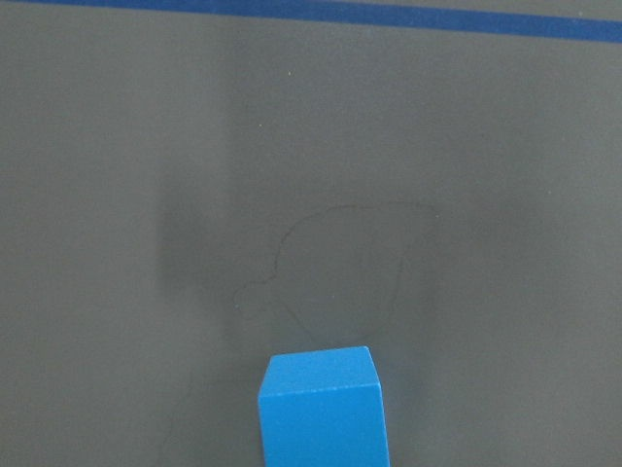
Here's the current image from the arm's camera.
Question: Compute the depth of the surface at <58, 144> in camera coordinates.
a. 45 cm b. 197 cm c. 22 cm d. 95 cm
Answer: c. 22 cm

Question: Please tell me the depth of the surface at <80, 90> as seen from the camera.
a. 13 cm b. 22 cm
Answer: b. 22 cm

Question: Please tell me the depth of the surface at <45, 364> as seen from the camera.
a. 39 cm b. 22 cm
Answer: b. 22 cm

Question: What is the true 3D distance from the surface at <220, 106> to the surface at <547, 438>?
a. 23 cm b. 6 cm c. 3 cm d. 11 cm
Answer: a. 23 cm

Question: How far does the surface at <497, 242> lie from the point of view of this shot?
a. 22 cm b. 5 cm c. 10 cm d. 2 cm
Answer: a. 22 cm

